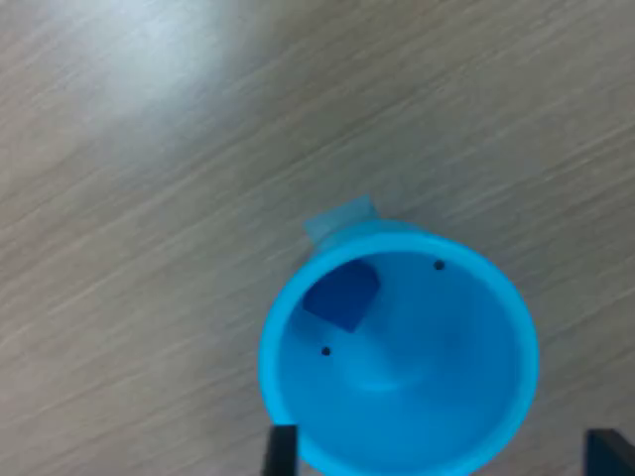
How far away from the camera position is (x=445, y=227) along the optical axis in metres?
0.28

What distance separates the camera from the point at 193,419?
0.30m

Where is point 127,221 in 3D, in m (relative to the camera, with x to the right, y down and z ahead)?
(-0.088, -0.009, 0.285)

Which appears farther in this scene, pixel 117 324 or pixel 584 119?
pixel 117 324

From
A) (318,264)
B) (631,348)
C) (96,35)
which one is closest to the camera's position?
(318,264)

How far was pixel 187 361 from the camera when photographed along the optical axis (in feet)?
0.98

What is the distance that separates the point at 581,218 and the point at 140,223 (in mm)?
204

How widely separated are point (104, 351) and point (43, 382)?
35 mm

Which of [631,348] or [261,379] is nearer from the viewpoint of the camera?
[261,379]

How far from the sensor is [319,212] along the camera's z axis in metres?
0.28

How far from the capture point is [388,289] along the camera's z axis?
284 mm

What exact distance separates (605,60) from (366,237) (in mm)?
143

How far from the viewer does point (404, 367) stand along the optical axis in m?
0.29

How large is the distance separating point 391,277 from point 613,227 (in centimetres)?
10.4

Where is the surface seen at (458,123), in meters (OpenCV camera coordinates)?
(0.064, -0.052, 0.272)

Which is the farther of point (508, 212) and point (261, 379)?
point (508, 212)

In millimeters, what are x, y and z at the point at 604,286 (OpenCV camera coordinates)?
(135, 22, 286)

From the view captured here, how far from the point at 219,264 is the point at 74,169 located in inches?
3.09

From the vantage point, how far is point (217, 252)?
0.942ft

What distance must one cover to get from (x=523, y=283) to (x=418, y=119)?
0.301ft

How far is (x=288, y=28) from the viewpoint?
0.870 ft

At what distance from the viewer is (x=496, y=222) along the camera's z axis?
0.923 feet

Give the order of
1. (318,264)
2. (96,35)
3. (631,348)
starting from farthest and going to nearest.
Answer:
(631,348) → (96,35) → (318,264)
